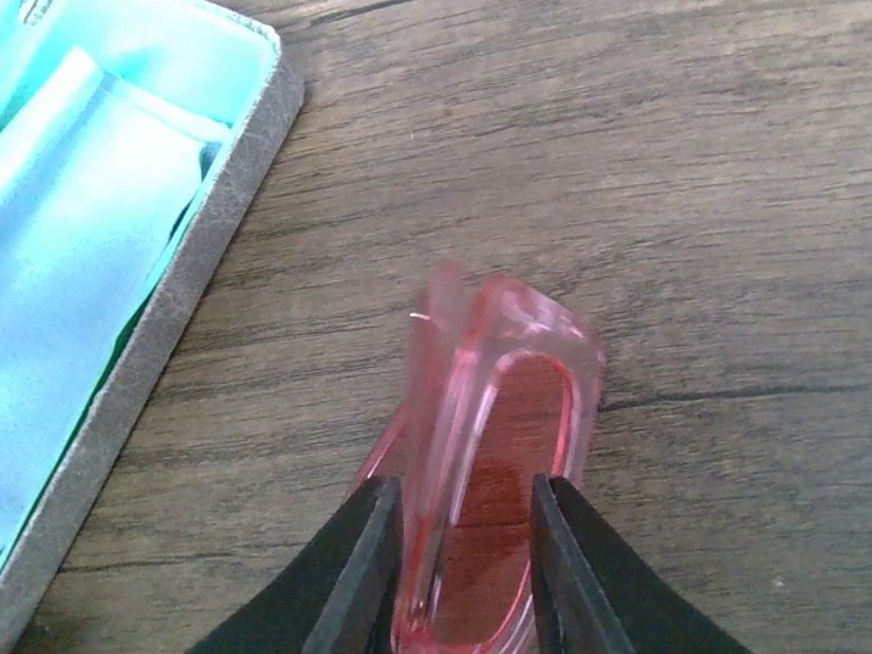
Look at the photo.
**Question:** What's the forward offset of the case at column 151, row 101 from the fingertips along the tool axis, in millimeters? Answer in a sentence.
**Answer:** The forward offset of the case at column 151, row 101 from the gripper's fingertips along the tool axis is 77 millimeters.

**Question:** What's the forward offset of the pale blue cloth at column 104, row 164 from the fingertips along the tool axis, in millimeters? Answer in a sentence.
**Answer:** The forward offset of the pale blue cloth at column 104, row 164 from the gripper's fingertips along the tool axis is 65 millimeters.

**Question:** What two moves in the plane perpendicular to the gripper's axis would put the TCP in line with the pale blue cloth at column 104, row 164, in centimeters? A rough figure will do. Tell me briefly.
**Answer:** Move 9 centimeters left and 5 centimeters up.

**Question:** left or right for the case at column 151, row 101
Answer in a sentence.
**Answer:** The case at column 151, row 101 is positioned to the gripper's left.

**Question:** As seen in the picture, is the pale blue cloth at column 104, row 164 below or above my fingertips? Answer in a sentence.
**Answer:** In the picture, the pale blue cloth at column 104, row 164 is above the fingertips.

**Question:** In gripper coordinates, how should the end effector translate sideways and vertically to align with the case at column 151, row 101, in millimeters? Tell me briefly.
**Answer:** You'd move 80 millimeters left and 60 millimeters up.

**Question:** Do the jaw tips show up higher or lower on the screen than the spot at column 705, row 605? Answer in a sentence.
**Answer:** In the image, the jaw tips appear higher than the spot at column 705, row 605.

